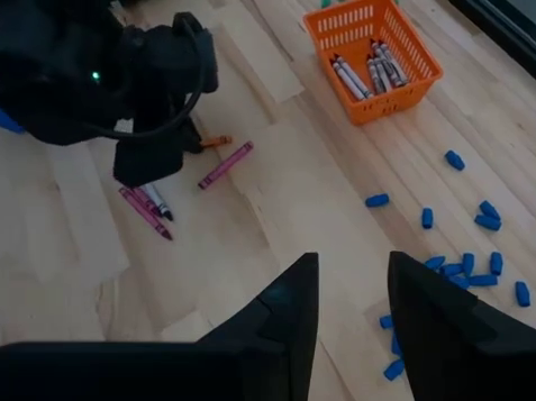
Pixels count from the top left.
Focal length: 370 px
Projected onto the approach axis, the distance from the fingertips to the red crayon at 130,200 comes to 291 millimeters.
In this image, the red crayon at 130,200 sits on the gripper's left.
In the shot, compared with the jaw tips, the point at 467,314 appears lower.
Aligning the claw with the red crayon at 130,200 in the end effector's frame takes 223 millimeters left and 86 millimeters down.
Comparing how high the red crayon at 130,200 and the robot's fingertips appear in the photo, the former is higher.
